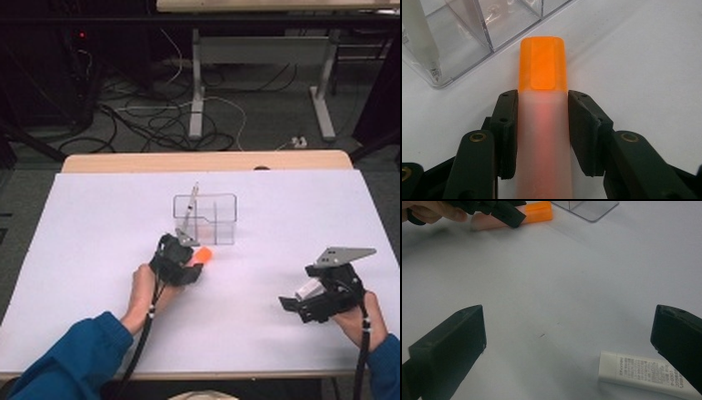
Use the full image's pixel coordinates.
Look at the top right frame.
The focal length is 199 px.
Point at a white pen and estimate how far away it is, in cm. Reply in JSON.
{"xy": [418, 33], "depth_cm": 8.8}
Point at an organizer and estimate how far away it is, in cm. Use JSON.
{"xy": [473, 37], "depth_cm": 13.3}
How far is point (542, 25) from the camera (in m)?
0.14
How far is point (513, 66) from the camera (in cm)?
12.6
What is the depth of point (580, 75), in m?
0.12
